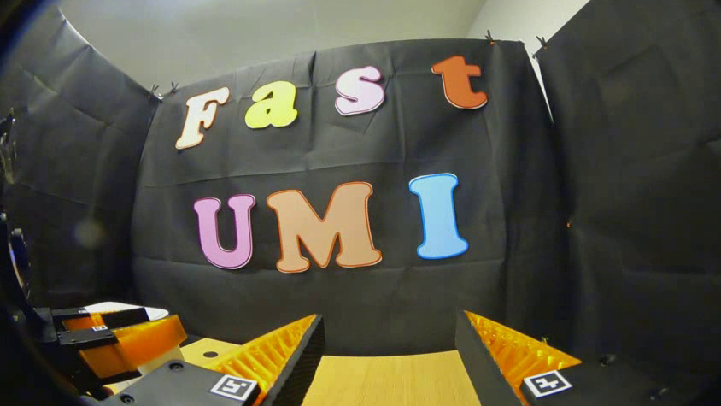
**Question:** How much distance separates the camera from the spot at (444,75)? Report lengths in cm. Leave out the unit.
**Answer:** 93.6

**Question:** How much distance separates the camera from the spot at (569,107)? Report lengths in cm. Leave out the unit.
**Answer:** 73.0

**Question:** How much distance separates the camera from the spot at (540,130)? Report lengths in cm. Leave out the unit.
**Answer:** 82.1

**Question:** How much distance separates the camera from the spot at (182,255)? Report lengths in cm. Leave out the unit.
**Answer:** 90.5

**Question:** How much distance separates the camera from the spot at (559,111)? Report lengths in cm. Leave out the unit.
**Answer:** 78.5

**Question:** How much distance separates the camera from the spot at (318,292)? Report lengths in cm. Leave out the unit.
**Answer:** 83.0

